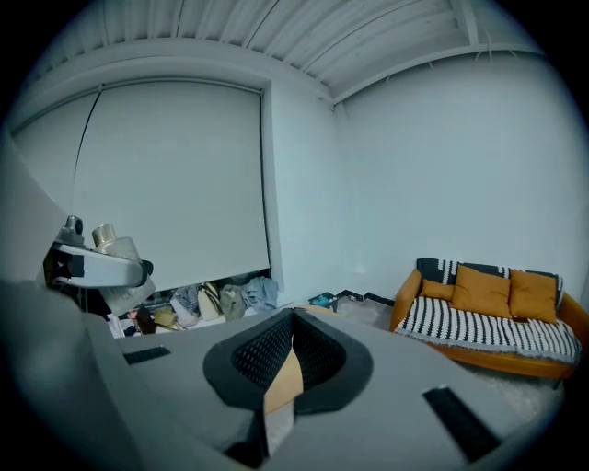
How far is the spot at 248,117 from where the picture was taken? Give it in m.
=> Looks like 1.117 m.
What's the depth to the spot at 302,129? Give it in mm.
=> About 1249 mm from the camera.
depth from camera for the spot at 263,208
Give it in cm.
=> 128.8 cm from the camera.
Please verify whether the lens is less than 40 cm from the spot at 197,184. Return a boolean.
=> false
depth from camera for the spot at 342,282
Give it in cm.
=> About 172.7 cm.
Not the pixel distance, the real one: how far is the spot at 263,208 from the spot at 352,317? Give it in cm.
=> 149.1 cm
